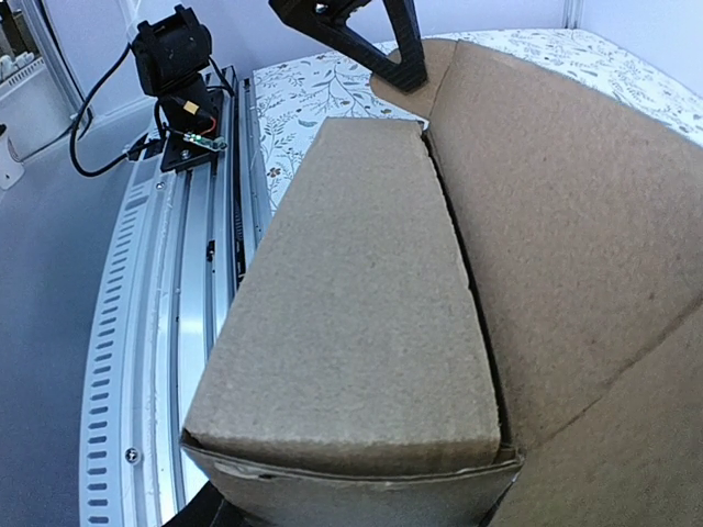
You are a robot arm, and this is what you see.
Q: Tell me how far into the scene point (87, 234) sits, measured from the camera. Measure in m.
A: About 0.336m.
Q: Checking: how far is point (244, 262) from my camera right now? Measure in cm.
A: About 28.9cm.
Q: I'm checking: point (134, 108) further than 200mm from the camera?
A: Yes.
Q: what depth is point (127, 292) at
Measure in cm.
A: About 27.3cm.
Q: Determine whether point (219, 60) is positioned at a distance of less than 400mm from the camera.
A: No.
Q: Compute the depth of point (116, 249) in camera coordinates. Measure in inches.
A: About 12.2in.
